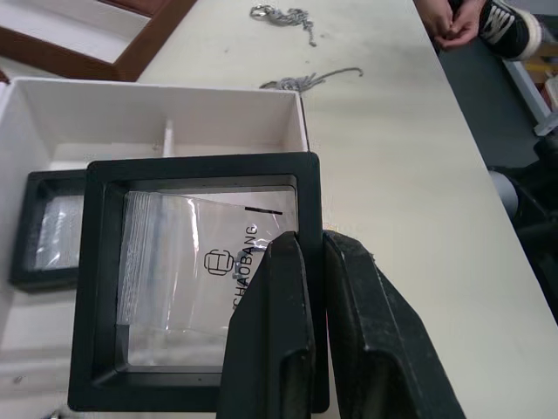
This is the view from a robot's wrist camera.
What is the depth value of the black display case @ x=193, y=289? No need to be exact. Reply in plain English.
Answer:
Around 104 millimeters.
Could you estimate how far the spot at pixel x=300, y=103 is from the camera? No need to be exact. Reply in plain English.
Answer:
About 209 millimeters.
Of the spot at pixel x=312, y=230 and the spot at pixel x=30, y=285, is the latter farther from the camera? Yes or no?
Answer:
Yes
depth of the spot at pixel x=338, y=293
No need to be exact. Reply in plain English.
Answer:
About 73 millimeters.
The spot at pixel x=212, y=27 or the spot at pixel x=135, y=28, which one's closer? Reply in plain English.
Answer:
The spot at pixel x=135, y=28, I think.
